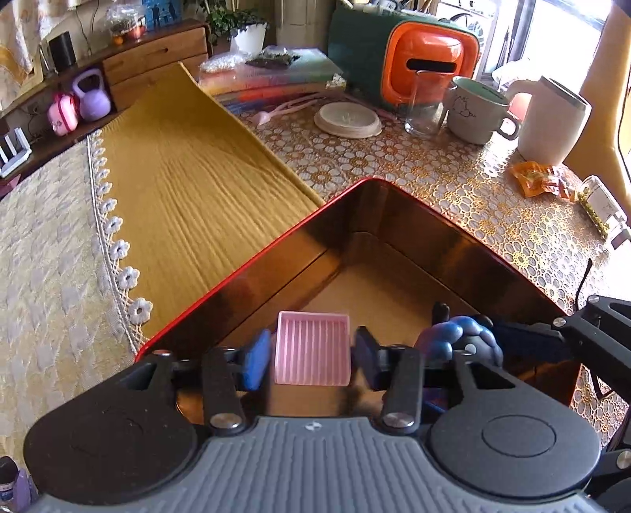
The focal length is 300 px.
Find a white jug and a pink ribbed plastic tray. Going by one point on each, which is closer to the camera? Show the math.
White jug: pixel (542, 125), depth: about 27.9 cm
Pink ribbed plastic tray: pixel (312, 342), depth: about 16.7 cm
Comparison: 16.7 < 27.9
Answer: pink ribbed plastic tray
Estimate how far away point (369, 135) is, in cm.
32.3
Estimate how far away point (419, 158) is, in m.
0.308
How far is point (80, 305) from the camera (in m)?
0.185
